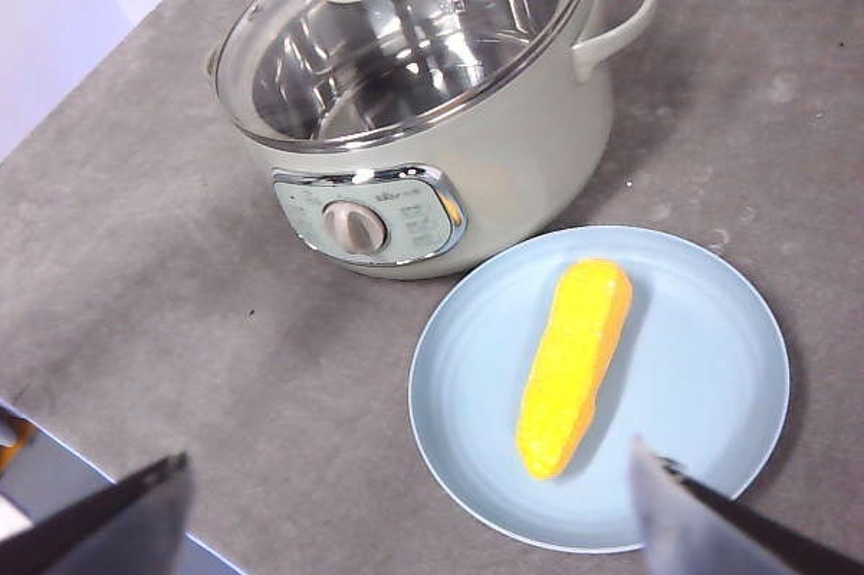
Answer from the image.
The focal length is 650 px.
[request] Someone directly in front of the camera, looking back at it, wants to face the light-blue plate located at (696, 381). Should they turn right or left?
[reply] left
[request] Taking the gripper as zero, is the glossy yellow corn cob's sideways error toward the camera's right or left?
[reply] right
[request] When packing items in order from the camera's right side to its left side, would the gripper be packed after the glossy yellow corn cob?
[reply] yes
